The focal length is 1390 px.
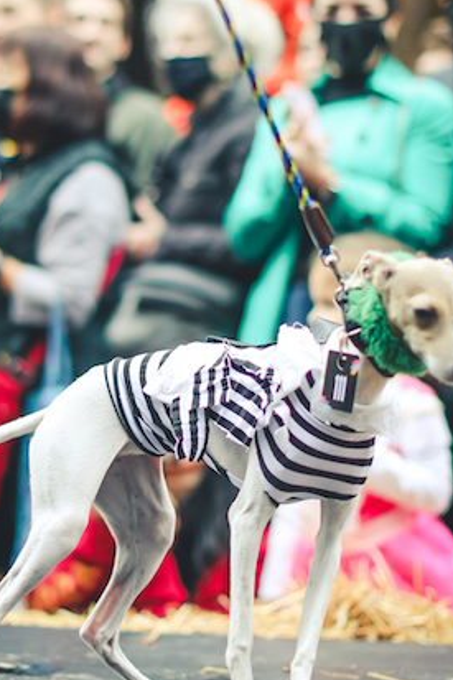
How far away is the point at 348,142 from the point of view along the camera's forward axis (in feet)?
13.7

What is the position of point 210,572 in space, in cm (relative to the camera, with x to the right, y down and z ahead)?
(-5, 67, 407)

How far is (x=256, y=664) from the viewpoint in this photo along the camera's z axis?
304cm

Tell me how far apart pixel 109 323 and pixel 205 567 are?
2.68 ft

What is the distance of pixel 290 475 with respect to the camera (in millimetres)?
2225

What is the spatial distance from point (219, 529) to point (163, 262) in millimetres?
851

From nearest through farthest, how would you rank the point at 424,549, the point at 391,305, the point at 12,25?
the point at 391,305
the point at 424,549
the point at 12,25

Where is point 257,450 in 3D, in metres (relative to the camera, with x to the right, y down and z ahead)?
(0.05, 0.18, 2.27)

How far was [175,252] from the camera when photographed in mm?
4301

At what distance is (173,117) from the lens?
18.9 ft

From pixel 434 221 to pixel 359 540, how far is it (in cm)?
95

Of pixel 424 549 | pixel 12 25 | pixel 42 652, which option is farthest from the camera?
pixel 12 25

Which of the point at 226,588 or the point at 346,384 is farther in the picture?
the point at 226,588

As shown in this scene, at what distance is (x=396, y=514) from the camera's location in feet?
12.9

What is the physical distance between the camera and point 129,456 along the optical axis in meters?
2.54

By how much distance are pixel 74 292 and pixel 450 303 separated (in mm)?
2291

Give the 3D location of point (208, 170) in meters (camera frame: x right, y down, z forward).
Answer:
(-0.06, -0.53, 4.35)

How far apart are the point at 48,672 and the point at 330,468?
939mm

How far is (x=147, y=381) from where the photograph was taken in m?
2.35

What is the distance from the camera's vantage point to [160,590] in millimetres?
4013

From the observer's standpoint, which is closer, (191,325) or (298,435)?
(298,435)

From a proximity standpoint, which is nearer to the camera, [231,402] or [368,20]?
[231,402]

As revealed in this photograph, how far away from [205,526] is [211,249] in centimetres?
83
